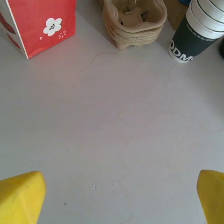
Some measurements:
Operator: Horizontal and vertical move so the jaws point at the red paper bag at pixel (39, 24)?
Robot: left: 125 millimetres, then up: 72 millimetres
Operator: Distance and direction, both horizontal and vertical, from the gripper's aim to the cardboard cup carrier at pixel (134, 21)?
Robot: right: 28 millimetres, then up: 77 millimetres
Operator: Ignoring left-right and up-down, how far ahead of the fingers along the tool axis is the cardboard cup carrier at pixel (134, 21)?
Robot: 335 millimetres
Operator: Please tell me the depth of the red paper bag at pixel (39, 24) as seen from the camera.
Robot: 279 millimetres
